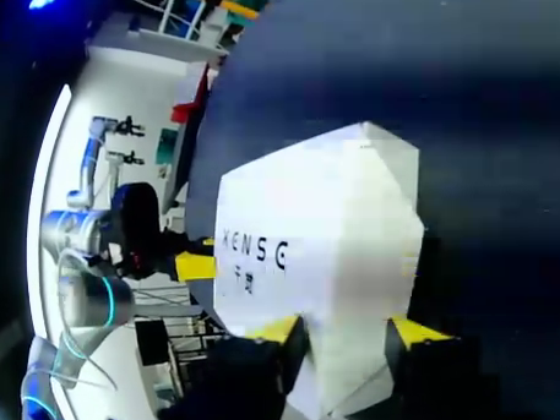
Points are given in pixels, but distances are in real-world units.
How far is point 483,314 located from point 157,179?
3.356 meters

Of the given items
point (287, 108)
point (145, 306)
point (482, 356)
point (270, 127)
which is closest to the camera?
point (482, 356)

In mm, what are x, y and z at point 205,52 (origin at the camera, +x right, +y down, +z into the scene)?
(-1224, -2256, 3135)

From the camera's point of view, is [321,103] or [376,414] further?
[321,103]

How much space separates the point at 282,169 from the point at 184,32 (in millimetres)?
3797

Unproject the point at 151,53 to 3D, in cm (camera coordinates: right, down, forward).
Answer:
(-192.7, -210.7, 275.1)

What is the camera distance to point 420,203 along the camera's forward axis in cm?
11.4

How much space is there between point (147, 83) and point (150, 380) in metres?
3.807

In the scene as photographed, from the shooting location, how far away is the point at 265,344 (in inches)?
3.08

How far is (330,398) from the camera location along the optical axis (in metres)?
0.099

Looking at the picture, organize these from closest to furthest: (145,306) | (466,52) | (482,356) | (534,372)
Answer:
1. (534,372)
2. (482,356)
3. (466,52)
4. (145,306)

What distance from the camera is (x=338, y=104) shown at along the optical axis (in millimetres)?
184

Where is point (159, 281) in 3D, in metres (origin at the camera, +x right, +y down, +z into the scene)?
(-1.461, 0.797, 2.730)

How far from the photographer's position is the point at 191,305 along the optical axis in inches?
70.29

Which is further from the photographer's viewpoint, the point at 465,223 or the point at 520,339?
the point at 465,223

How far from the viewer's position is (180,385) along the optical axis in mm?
1290

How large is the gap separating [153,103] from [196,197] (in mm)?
3146

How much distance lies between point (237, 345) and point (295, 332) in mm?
31

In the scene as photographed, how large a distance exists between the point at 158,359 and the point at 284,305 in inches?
82.21

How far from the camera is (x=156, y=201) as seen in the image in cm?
31.5

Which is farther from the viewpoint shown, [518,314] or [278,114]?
[278,114]

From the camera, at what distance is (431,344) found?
0.214 ft

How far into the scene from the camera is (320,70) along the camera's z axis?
0.216 m
